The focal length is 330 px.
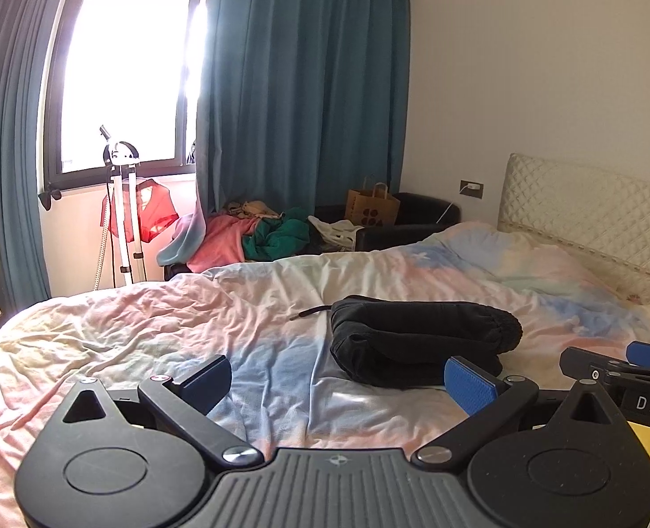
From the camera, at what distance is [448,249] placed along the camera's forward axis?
1255 mm

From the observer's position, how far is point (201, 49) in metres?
1.47

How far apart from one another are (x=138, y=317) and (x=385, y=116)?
81.33 inches

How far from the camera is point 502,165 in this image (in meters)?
1.56

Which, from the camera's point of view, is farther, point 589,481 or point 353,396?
point 353,396

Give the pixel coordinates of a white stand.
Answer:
(125, 219)

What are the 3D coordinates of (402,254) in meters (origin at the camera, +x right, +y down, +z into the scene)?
(0.278, -0.034, 1.178)

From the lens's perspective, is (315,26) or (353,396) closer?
(353,396)

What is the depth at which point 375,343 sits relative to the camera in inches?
20.22

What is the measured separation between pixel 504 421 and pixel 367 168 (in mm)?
2300

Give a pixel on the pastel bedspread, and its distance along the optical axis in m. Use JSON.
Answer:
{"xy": [158, 325], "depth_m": 0.681}

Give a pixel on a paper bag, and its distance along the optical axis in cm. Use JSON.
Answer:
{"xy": [371, 208], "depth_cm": 201.9}

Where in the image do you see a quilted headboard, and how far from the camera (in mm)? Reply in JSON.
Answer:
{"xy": [602, 219], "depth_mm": 999}

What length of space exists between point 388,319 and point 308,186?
5.337 ft

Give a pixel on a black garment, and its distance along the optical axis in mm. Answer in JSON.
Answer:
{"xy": [418, 341], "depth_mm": 518}

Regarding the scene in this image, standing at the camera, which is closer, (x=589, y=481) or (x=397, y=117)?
(x=589, y=481)

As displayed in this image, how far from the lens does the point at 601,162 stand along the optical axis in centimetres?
103.3

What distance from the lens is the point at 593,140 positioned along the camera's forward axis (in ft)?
3.43

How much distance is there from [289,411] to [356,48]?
220.3 cm

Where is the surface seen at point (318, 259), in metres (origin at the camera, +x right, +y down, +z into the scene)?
(-0.022, -0.014, 1.083)

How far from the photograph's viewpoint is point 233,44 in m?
1.54

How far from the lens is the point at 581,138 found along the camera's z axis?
1.10 m
